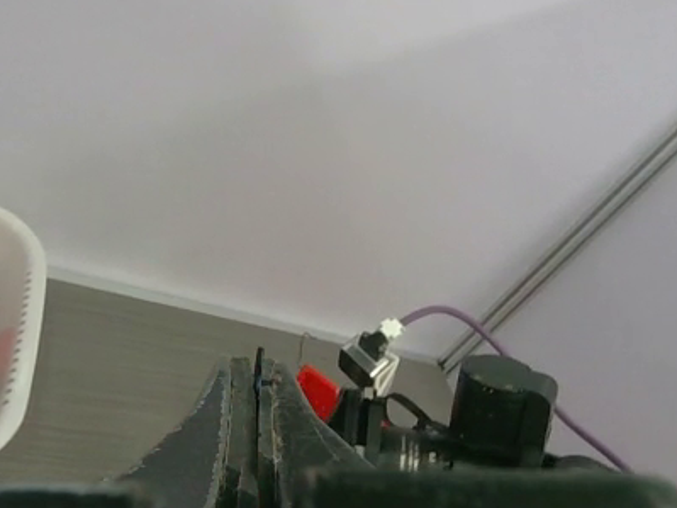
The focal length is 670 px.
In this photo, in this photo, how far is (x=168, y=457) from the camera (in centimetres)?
8.6

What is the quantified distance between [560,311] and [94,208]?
773 millimetres

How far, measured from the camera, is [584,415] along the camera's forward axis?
106.9 cm

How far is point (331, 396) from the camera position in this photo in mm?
894

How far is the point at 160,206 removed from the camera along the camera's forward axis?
88.6cm

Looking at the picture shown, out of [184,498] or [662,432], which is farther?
[662,432]

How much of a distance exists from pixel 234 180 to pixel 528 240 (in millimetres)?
526

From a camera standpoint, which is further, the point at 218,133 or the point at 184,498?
the point at 218,133

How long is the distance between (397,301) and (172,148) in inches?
19.79

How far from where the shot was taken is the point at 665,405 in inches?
38.42

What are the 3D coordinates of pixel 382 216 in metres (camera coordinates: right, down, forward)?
(0.064, -0.055, 1.019)

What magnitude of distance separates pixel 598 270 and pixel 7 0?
932 mm

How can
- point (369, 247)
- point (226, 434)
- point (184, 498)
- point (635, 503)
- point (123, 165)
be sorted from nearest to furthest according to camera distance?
1. point (635, 503)
2. point (184, 498)
3. point (226, 434)
4. point (123, 165)
5. point (369, 247)

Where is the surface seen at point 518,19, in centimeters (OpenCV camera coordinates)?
(21.7, -28.5, 85.5)

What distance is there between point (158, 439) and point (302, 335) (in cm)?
36.8

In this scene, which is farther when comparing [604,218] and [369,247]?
[604,218]

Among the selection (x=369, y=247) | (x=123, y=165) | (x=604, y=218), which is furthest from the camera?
(x=604, y=218)

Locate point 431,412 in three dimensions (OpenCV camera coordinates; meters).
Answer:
(0.159, 0.273, 1.155)

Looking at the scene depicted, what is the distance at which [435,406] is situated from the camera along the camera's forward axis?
1.171 metres

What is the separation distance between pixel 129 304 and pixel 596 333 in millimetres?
725

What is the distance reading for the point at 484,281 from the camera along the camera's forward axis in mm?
1194

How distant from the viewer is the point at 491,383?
1.549 feet

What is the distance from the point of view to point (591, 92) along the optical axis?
0.969 metres
